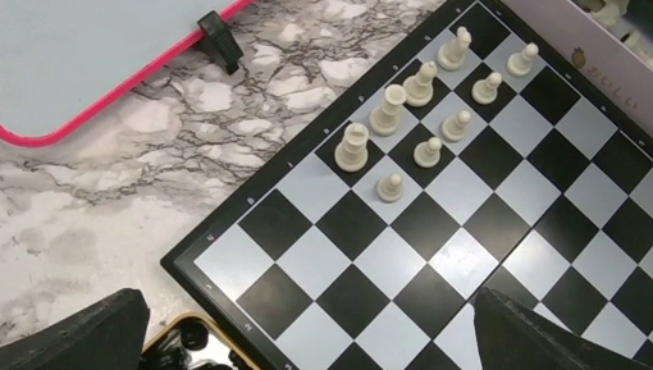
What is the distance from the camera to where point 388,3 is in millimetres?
396

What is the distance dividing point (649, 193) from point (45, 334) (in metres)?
0.361

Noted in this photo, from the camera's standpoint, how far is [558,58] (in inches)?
14.85

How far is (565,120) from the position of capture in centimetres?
36.3

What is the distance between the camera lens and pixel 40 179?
336 mm

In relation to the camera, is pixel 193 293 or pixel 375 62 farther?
pixel 375 62

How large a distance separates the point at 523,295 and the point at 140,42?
269 mm

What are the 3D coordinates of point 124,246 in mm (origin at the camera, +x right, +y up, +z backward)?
(-120, -37, -329)

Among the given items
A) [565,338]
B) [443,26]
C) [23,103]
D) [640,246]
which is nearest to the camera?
[565,338]

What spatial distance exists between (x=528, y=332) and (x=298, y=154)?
243 mm

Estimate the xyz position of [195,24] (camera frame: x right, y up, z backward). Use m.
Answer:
(-0.079, 0.095, -0.342)

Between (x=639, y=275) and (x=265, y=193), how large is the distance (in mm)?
236

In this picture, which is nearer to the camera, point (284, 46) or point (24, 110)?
point (24, 110)

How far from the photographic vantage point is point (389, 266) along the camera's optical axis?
322mm

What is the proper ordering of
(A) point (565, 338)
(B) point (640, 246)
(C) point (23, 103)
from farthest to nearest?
(B) point (640, 246) > (C) point (23, 103) > (A) point (565, 338)

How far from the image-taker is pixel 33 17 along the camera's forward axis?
0.964 feet

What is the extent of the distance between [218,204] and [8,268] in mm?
125

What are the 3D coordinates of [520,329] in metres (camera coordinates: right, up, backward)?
(0.040, -0.030, -0.111)

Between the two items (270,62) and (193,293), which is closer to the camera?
(193,293)

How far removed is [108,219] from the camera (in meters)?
0.333

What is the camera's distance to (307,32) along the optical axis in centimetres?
38.3

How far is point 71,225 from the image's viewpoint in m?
0.330

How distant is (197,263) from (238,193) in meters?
0.047
